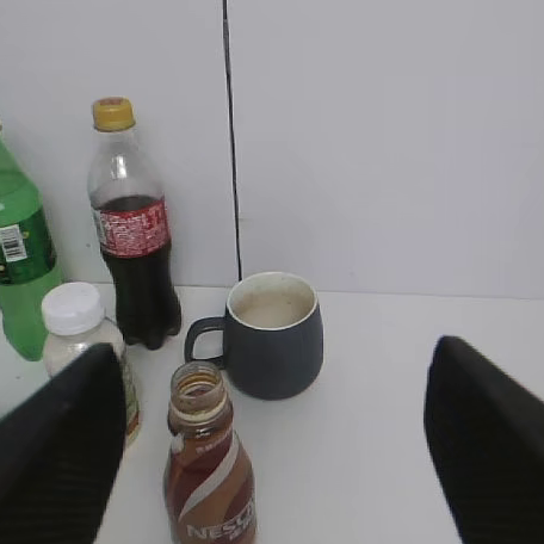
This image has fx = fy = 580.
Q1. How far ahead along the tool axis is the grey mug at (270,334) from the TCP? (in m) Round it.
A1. 0.29 m.

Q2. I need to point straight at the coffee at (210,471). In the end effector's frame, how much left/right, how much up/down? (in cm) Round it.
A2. Left by 4 cm, then down by 17 cm.

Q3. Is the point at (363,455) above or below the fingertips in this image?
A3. Below.

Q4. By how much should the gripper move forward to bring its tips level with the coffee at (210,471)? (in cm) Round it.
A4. 15 cm.

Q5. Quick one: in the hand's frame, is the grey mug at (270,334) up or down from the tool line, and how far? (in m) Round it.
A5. Down by 0.16 m.

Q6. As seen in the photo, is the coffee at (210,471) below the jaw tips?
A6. Yes.

